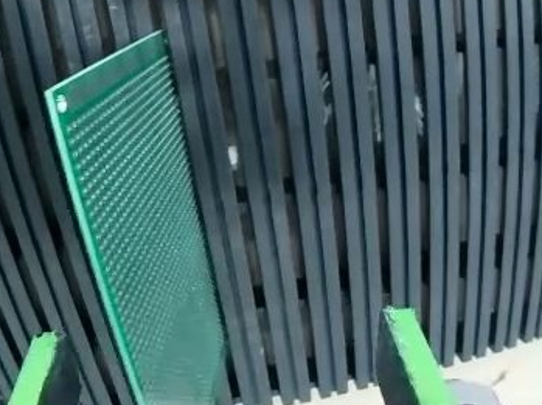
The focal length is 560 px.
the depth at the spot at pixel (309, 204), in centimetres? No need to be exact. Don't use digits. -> Nineteen centimetres.
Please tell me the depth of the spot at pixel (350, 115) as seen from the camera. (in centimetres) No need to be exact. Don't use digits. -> Eighteen centimetres.
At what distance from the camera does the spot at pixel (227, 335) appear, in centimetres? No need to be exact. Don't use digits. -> Twenty-one centimetres.
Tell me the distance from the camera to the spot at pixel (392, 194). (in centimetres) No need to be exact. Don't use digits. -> Nineteen centimetres.
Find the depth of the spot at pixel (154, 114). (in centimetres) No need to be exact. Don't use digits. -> Fifteen centimetres.
